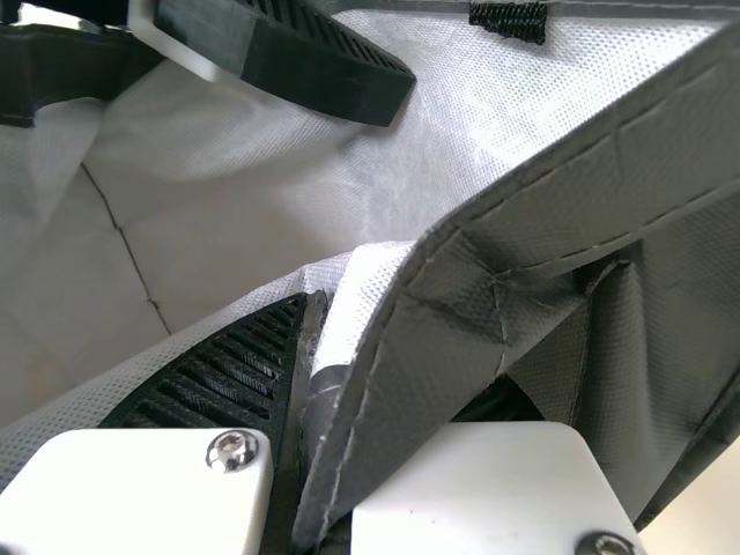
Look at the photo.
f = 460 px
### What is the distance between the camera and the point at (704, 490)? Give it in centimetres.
29.8

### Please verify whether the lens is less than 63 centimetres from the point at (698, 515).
yes

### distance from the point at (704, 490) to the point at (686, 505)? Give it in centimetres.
1.7

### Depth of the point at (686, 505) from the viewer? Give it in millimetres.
296

